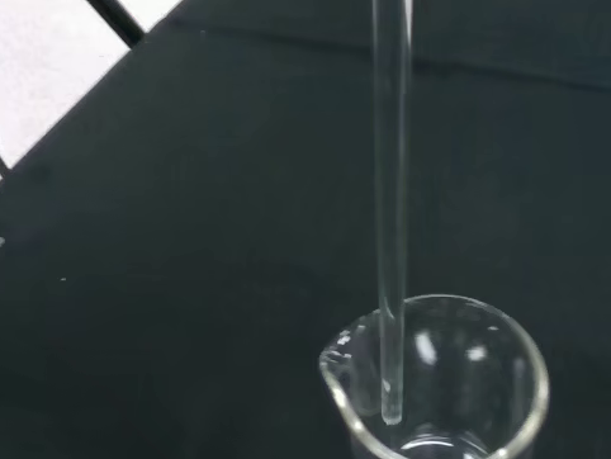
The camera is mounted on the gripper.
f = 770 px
farther of point (181, 351) and point (344, 388) ... point (181, 351)
direct distance point (527, 241)–point (587, 384) ... 8.7 centimeters
closer to camera (point (527, 241) vs point (587, 384)) ... point (587, 384)
point (150, 455) depth value ... 35.5 centimeters
